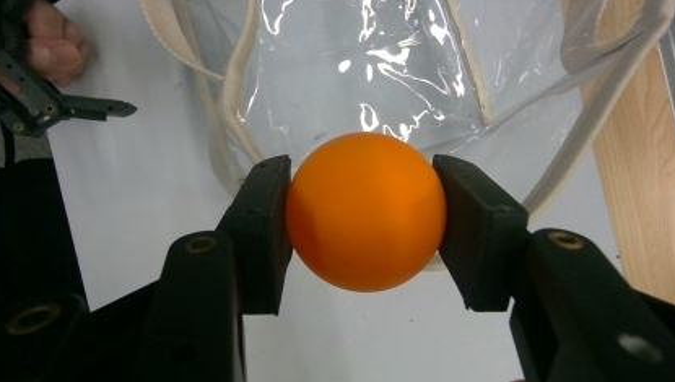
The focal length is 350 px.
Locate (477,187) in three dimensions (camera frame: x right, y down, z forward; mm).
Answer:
(34, -1, 86)

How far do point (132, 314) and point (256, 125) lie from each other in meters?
0.28

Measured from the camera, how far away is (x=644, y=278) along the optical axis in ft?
1.12

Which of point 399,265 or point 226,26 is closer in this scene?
point 399,265

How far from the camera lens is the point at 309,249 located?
0.09 m

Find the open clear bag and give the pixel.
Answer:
(383, 70)

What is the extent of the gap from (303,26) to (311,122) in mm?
92

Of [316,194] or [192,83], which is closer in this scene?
[316,194]

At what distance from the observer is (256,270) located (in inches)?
3.12

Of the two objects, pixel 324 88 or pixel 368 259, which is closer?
pixel 368 259

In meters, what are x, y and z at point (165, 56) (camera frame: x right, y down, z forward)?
(-0.164, -0.128, 0.334)

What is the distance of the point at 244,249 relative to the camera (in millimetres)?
77

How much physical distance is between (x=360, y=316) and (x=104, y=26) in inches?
14.46

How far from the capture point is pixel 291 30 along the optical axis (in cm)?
33.6

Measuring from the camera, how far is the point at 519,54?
13.06 inches

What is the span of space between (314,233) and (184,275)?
0.113ft

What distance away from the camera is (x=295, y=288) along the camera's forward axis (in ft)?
1.09

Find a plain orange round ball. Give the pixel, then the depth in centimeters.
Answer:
(365, 210), 8.6 centimeters

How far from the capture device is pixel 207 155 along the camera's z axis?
333mm
